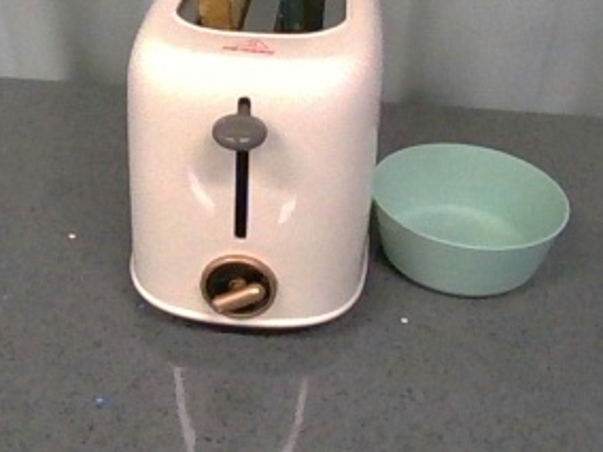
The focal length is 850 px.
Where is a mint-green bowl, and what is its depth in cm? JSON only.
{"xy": [470, 215], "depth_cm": 56.6}
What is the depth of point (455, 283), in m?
0.490
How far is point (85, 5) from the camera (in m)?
0.734
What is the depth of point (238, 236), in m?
0.421
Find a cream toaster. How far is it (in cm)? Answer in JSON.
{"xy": [251, 119], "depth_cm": 37.6}
